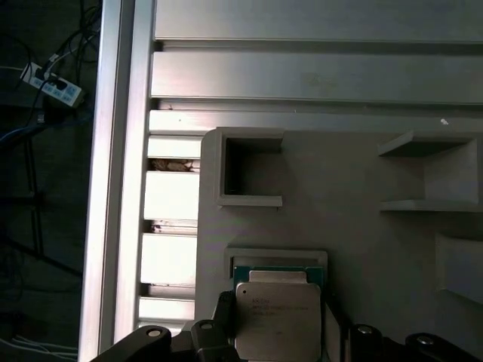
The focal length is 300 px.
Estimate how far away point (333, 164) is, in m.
0.182
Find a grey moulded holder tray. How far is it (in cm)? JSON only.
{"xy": [244, 147], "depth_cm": 17.0}
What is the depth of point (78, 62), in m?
1.059
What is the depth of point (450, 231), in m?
0.176
